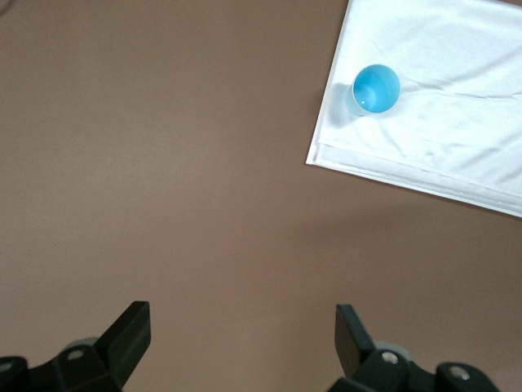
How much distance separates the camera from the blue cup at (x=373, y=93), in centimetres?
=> Approximately 51.5 centimetres.
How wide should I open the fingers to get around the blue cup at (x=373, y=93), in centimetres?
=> 7.6 centimetres wide.
